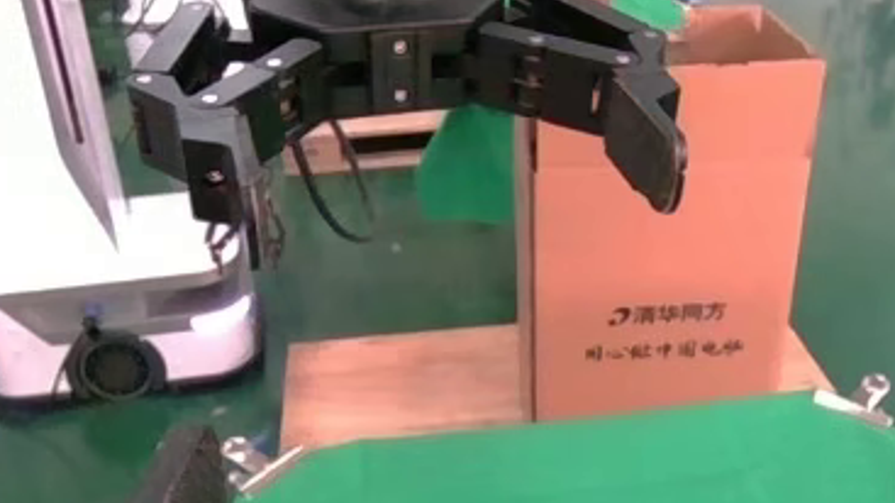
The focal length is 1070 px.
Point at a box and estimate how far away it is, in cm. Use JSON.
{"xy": [657, 291], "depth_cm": 165.0}
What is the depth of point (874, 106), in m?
3.258
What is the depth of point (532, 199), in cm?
155.2
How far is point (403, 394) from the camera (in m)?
2.243
